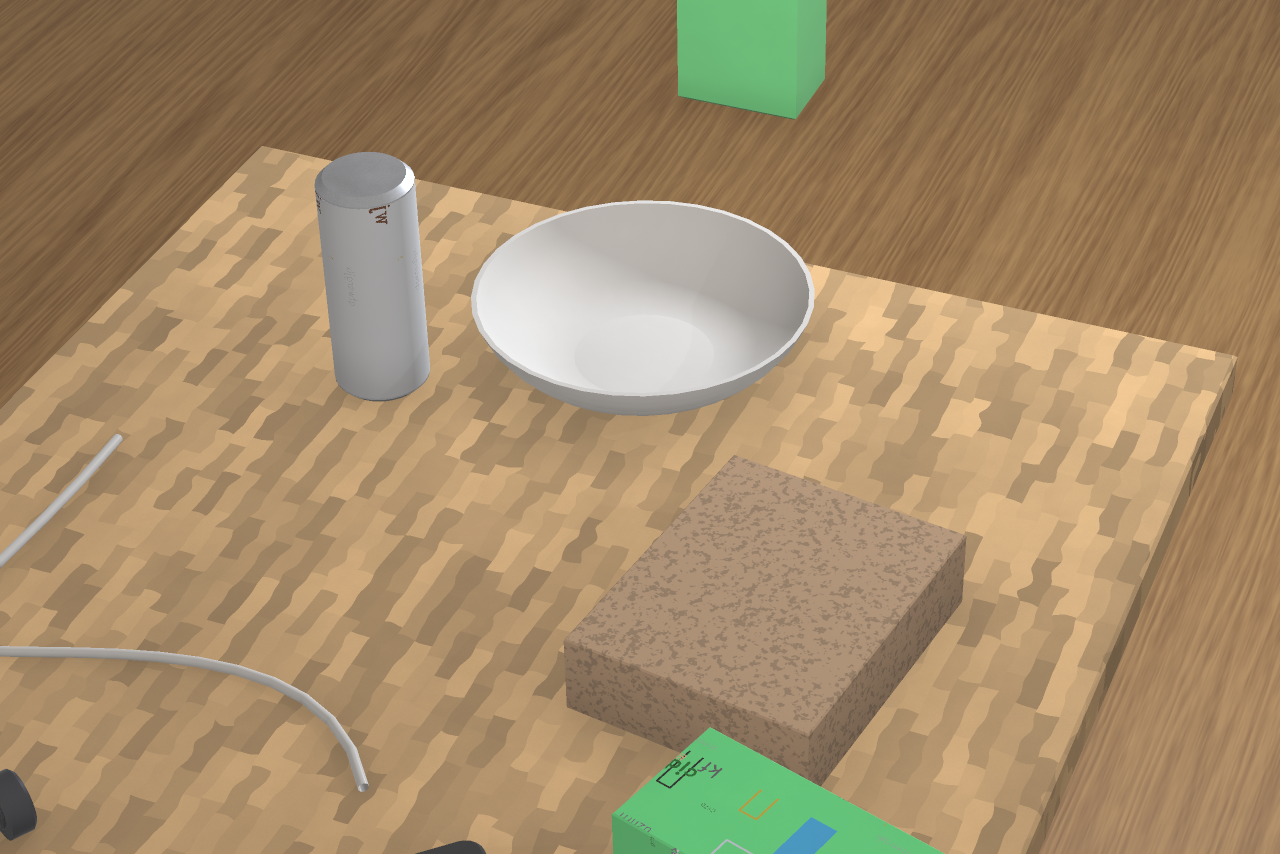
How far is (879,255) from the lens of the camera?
2769 millimetres

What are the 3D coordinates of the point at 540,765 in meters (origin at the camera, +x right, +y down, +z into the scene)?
(-0.047, 0.159, 1.309)

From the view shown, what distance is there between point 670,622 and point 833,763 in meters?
0.102

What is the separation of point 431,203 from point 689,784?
0.600 m

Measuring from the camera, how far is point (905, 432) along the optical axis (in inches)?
59.33

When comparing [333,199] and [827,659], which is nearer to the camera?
[827,659]

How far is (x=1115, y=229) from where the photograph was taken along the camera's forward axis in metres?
2.798

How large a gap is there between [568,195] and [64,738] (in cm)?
160.0

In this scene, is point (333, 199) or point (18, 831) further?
point (333, 199)

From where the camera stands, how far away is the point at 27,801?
1.262m

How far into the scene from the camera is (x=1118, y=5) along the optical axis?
10.380 ft

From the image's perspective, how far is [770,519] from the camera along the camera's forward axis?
54.33 inches

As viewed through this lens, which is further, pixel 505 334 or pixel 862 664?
pixel 505 334

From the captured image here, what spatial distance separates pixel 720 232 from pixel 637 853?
0.513m

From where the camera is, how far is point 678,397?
1466 mm

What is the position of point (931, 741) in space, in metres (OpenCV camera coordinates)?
(0.138, 0.149, 1.316)

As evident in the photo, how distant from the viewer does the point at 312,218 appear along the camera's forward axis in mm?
1688

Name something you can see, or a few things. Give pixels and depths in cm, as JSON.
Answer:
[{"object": "box", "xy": [766, 620], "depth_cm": 132.0}]
